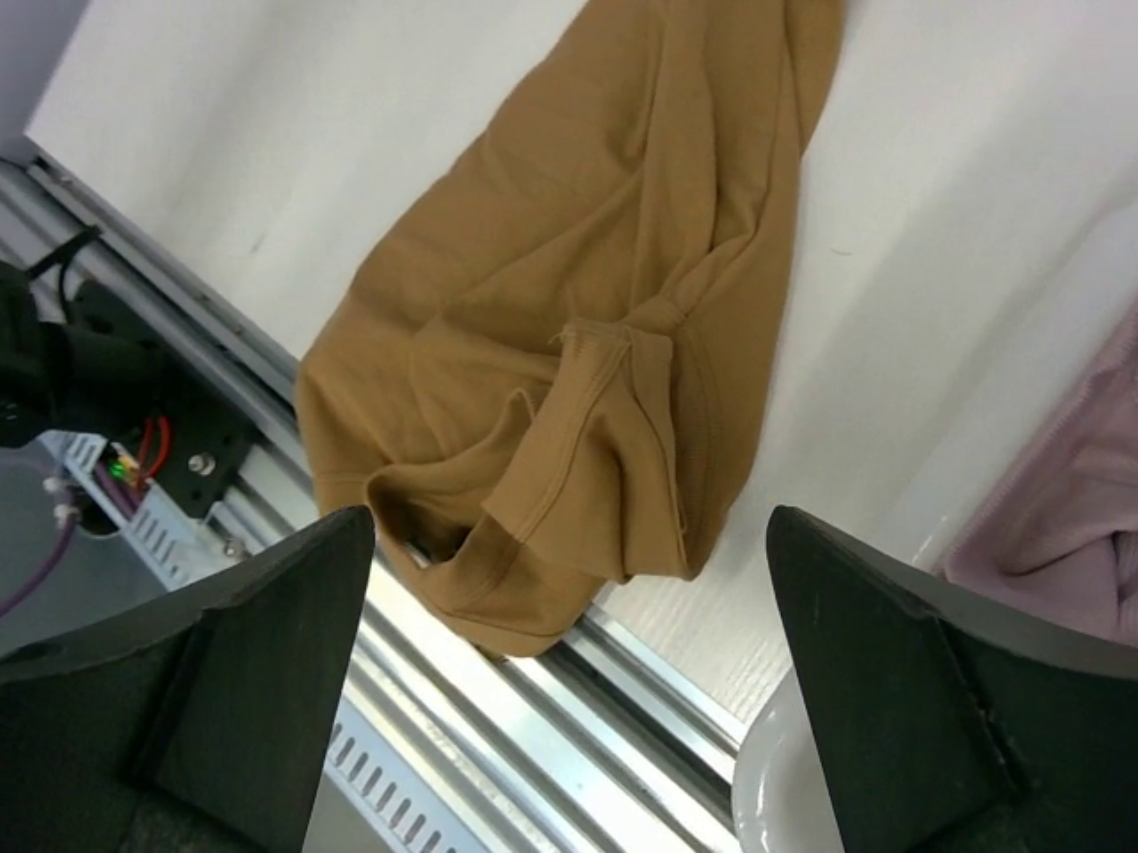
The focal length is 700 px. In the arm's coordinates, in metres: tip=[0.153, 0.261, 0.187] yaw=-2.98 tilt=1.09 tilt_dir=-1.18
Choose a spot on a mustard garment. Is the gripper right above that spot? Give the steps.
Mustard garment: at (536, 377)
Where the gripper would land: (730, 538)
Gap right in the image ≈ -0.074 m
Gap up in the image ≈ 0.070 m
Image right, in the arm's axes = (cos(yaw), sin(yaw)) = (cos(-2.98), sin(-2.98)) = (-0.987, -0.161)
Image up, in the arm's axes = (-sin(yaw), cos(yaw)) = (0.161, -0.987)
Move = gap right × image right + gap up × image up = -0.074 × (-0.987, -0.161) + 0.070 × (0.161, -0.987) = (0.084, -0.057) m
Goal = tip + move = (0.153, 0.261) + (0.084, -0.057) = (0.237, 0.204) m
Distance to move = √(0.084² + (-0.057)²) = 0.102 m
Lined up (within 0.02 m)? 0.102 ≥ 0.02, so no
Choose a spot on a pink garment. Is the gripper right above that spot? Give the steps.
Pink garment: at (1049, 546)
Where the gripper would land: (730, 538)
Gap right in the image ≈ 0.102 m
Gap up in the image ≈ -0.006 m
Image right, in the arm's axes = (cos(yaw), sin(yaw)) = (cos(-2.98), sin(-2.98)) = (-0.987, -0.161)
Image up, in the arm's axes = (-sin(yaw), cos(yaw)) = (0.161, -0.987)
Move = gap right × image right + gap up × image up = 0.102 × (-0.987, -0.161) + (-0.006) × (0.161, -0.987) = (-0.102, -0.010) m
Goal = tip + move = (0.153, 0.261) + (-0.102, -0.010) = (0.051, 0.251) m
Distance to move = √((-0.102)² + (-0.010)²) = 0.102 m
Lined up (within 0.02 m)? 0.102 ≥ 0.02, so no
